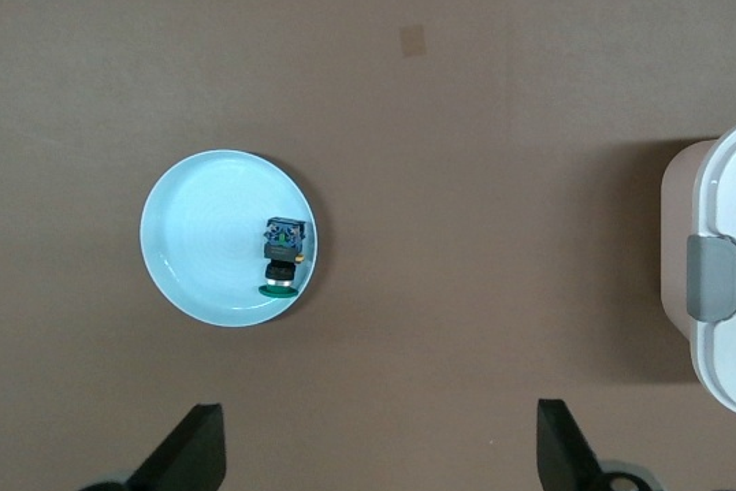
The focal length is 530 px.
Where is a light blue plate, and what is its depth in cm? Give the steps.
Location: (208, 211)
Edge pixels: (228, 151), (228, 326)
Span in the image = 326 - 151 = 175 px
Real span ~ 18.2 cm
Depth = focal length * real span / span in the image = 530 * 18.2 / 175 = 55.1 cm
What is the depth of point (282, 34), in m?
0.527
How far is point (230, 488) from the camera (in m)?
0.593
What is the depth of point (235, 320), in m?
0.552
